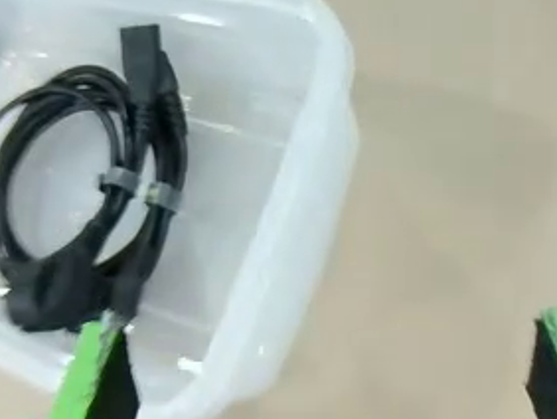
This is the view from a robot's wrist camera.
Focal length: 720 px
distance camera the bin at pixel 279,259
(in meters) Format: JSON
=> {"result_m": 0.295}
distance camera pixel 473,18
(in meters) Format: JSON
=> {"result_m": 0.408}
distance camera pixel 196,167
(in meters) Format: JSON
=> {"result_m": 0.439}
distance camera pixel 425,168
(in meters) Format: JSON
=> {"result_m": 0.393}
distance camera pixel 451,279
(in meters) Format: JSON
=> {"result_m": 0.370}
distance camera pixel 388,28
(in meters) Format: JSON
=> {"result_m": 0.427}
